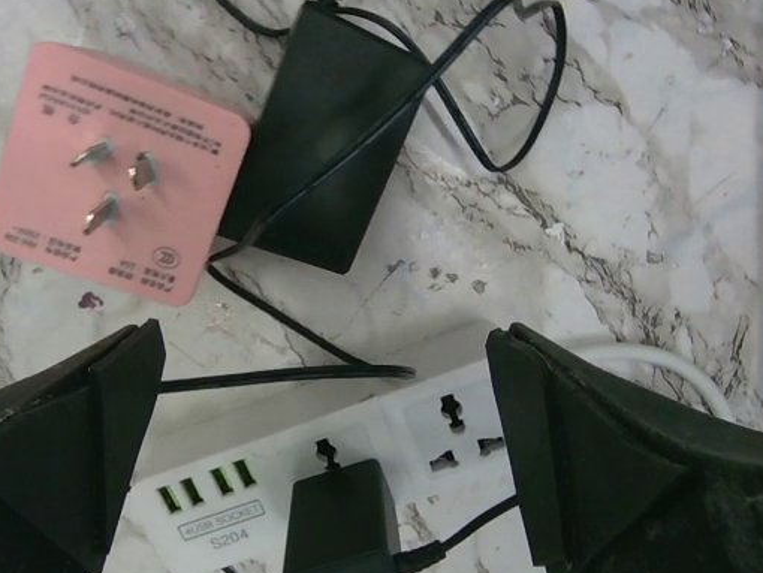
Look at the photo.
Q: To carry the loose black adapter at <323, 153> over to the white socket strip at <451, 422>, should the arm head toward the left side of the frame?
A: no
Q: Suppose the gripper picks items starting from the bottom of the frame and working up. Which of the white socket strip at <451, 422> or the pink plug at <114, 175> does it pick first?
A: the white socket strip
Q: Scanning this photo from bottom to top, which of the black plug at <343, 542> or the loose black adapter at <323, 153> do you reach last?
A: the loose black adapter
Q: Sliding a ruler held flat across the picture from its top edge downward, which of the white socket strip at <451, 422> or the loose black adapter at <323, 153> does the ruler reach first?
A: the loose black adapter
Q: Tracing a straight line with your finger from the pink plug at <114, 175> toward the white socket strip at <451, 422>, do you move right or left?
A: right
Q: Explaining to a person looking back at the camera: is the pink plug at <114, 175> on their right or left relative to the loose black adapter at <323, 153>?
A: right
